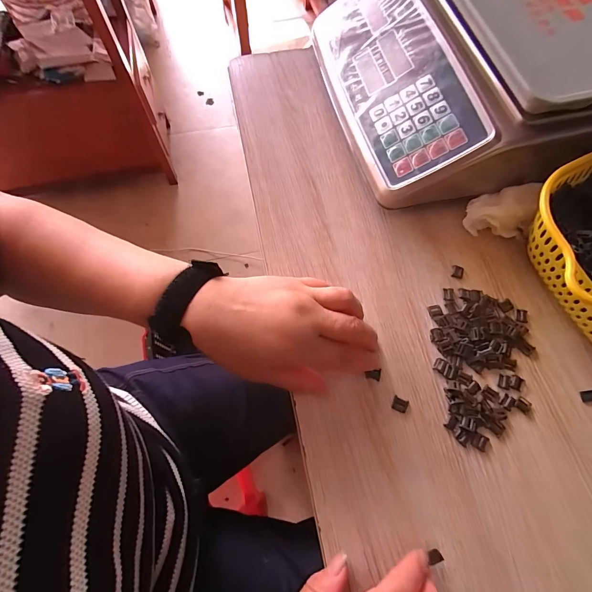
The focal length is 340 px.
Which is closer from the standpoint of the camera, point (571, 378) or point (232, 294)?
point (232, 294)

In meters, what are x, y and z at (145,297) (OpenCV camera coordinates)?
(-0.112, 0.001, 0.255)

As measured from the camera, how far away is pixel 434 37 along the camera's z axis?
0.35 meters

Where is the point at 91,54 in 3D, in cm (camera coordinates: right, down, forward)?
(-58.6, -69.4, 97.8)

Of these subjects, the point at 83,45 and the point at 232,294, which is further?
the point at 83,45

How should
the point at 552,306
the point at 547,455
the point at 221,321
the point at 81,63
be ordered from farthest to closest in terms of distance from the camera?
1. the point at 81,63
2. the point at 552,306
3. the point at 547,455
4. the point at 221,321

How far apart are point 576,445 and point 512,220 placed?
0.675 ft

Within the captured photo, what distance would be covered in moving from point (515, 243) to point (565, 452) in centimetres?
19.5

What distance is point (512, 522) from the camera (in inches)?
10.30

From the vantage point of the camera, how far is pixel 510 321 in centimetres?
32.1

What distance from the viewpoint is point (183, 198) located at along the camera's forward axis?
54.44 inches

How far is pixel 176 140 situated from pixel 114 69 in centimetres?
54.2

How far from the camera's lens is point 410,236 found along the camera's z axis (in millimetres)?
351

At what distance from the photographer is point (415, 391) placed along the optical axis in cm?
29.8

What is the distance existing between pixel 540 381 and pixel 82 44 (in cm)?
136.6

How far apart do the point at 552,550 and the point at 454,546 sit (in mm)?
73

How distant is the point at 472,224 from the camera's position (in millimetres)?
347

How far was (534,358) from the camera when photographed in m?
0.31

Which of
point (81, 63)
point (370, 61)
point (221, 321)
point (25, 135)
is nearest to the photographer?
point (221, 321)

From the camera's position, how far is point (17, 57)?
0.96 meters

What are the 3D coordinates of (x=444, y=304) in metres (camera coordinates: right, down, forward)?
(0.142, 0.008, 0.327)

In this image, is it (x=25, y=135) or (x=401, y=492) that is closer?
(x=401, y=492)

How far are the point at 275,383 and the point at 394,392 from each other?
0.349 ft
